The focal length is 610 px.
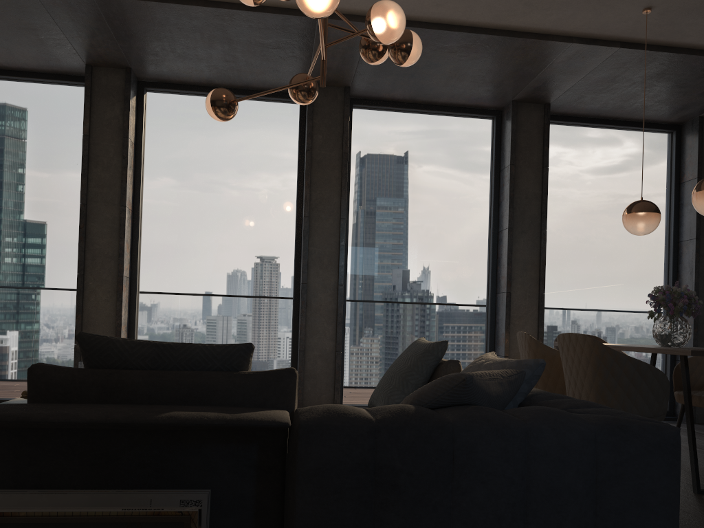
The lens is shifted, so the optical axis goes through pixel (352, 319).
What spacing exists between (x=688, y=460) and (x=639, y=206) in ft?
5.74

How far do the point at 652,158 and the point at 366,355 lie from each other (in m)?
3.56

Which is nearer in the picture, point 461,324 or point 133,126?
point 133,126

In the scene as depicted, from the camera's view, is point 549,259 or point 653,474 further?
point 549,259

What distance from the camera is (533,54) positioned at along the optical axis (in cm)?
475

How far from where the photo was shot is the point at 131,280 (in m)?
5.49

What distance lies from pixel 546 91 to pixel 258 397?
4.76 m

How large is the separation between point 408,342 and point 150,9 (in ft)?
11.4

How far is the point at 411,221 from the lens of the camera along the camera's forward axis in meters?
5.87

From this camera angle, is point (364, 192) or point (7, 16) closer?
point (7, 16)

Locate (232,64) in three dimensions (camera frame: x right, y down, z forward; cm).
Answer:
(-101, -215, 512)

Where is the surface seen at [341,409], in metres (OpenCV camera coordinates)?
(-0.03, 0.25, 1.69)

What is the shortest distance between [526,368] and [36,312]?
15.4 feet

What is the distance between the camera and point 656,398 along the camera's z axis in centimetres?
314

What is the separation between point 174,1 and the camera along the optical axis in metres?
4.17

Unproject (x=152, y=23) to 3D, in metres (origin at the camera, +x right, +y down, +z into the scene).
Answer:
(-1.46, -2.18, 4.45)

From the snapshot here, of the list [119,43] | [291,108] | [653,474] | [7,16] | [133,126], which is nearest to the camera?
[653,474]

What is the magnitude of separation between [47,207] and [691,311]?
5.20 meters

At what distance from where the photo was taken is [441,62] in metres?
4.96

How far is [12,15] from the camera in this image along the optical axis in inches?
174

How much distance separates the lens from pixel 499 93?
554 cm

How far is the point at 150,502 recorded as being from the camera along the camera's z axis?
1.62 m

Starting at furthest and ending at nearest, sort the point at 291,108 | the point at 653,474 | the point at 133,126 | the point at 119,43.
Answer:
the point at 291,108, the point at 133,126, the point at 119,43, the point at 653,474
